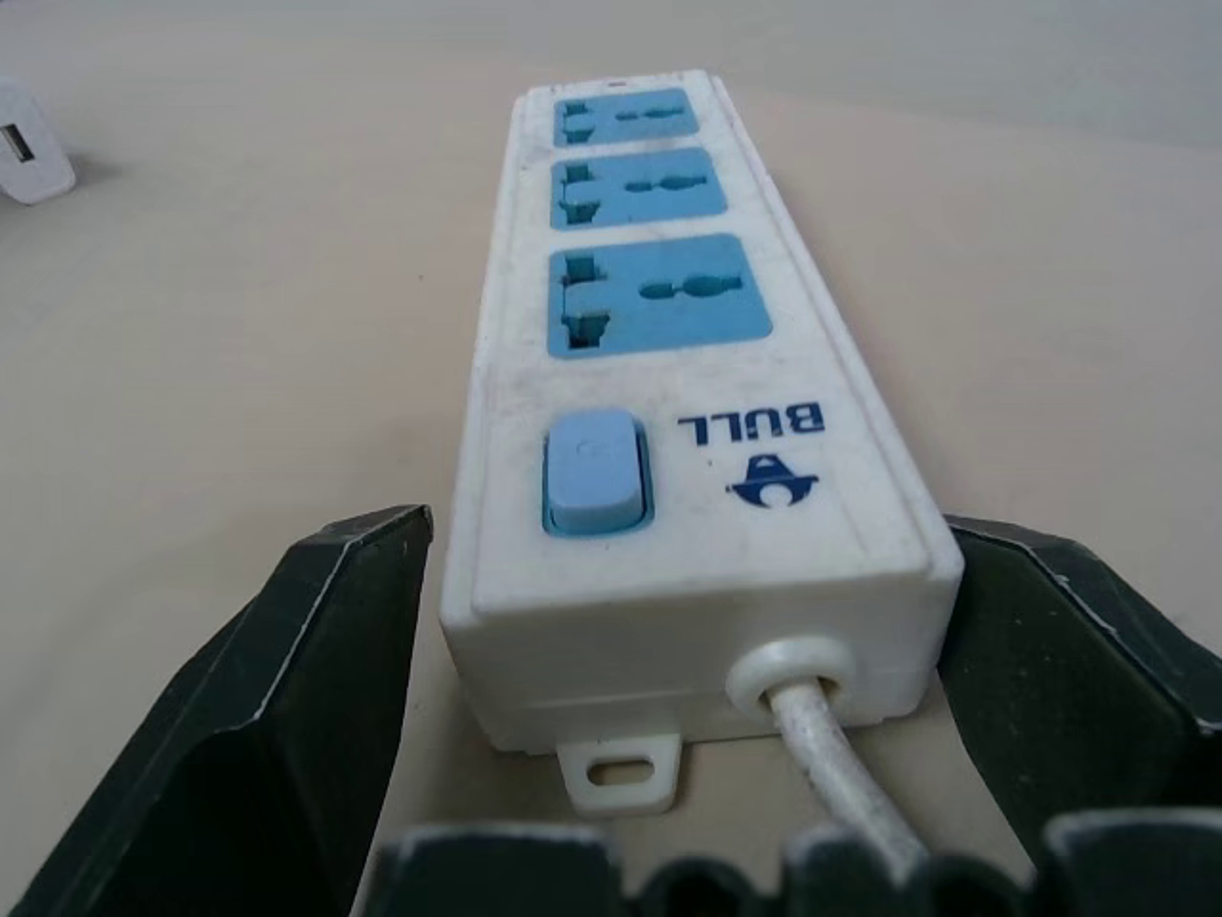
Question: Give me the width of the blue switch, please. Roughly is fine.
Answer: 11 millimetres.

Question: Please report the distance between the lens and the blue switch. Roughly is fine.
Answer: 83 millimetres.

